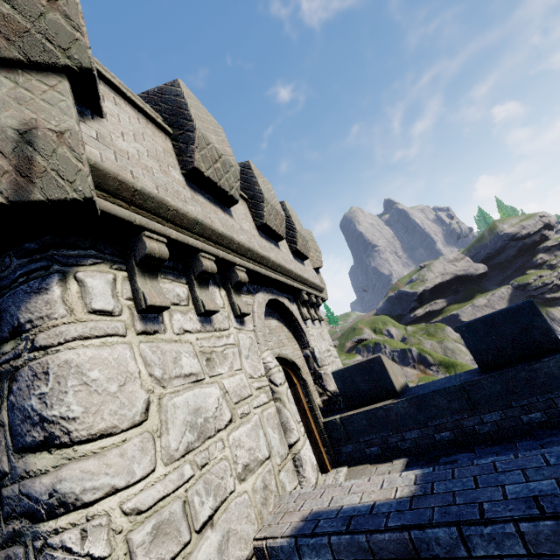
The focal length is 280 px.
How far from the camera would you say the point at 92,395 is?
7.50 ft

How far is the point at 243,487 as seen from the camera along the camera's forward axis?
10.6 ft

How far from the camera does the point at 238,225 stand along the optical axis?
5648 mm

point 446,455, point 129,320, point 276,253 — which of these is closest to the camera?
point 129,320

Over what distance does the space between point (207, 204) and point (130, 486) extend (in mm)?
3858

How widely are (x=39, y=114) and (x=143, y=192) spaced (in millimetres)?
1010

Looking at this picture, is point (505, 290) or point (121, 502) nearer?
point (121, 502)

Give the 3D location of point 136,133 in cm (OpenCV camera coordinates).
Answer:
(-189, -192, 367)

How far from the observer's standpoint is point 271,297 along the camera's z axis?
6719mm

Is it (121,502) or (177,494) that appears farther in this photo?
(177,494)

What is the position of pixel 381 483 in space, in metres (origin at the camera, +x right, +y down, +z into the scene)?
(1.12, 2.23, 3.07)

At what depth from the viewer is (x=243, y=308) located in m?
4.86

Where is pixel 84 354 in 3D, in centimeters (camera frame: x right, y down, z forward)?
(-166, 64, 238)

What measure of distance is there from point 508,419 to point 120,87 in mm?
8098

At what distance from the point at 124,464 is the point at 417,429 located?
5.61 meters

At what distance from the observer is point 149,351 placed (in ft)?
9.52

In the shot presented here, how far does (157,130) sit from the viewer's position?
4297 millimetres

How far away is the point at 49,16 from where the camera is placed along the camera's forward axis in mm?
2564

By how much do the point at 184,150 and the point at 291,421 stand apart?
4.68 meters

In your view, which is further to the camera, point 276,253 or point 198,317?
point 276,253

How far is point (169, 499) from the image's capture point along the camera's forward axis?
239 centimetres

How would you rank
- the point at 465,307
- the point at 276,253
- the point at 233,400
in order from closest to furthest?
the point at 233,400 → the point at 276,253 → the point at 465,307

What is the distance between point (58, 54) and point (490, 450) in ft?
25.8
